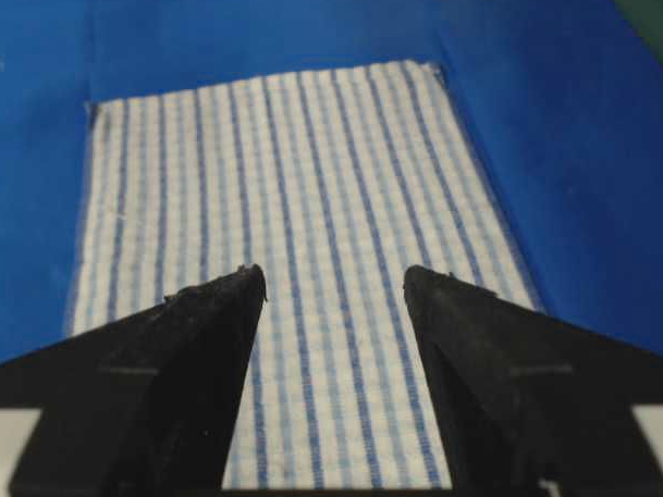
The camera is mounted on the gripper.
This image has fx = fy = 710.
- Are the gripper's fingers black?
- Yes, they are black.
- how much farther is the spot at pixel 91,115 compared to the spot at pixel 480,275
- 10.2 cm.
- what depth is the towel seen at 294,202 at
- 45.3 cm.
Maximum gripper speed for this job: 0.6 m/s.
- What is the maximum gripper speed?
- 0.6 m/s
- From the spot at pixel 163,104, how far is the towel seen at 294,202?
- 14.1 cm.
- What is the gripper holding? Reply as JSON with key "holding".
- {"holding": null}
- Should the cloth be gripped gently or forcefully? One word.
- Gently
